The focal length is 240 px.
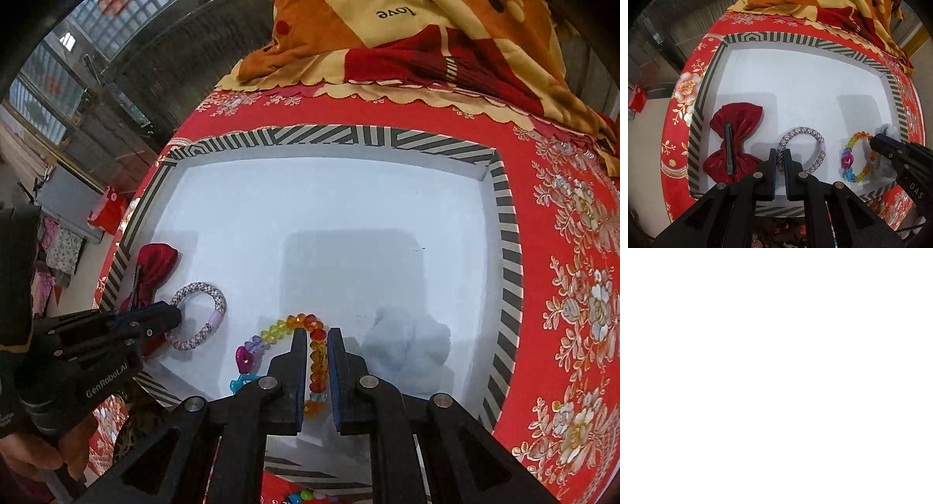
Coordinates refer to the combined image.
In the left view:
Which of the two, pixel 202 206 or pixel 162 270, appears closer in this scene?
pixel 162 270

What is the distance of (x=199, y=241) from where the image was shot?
0.20 metres

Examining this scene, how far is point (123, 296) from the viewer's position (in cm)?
20.2

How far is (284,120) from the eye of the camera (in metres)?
0.23

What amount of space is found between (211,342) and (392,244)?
14.8cm

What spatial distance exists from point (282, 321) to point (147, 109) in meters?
1.15

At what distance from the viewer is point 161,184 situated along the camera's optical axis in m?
0.22

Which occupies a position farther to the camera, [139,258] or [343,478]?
[139,258]

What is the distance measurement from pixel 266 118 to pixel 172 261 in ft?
0.66

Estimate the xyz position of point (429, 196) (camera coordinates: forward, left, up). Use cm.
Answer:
(15.4, -8.6, 5.8)

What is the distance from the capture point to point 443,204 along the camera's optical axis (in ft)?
0.49

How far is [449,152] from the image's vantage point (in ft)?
0.45

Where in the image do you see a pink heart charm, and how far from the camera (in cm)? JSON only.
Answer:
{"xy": [242, 360], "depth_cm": 14.3}

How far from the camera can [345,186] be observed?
0.17 m

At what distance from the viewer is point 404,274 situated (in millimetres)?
143

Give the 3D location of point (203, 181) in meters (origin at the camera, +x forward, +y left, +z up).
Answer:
(0.227, 0.118, 0.102)

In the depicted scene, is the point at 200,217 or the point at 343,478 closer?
the point at 343,478

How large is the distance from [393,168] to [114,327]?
230 mm

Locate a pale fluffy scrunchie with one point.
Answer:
(407, 337)

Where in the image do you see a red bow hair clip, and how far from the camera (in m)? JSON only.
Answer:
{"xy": [154, 264], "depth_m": 0.191}

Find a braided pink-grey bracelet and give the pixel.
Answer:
(217, 305)
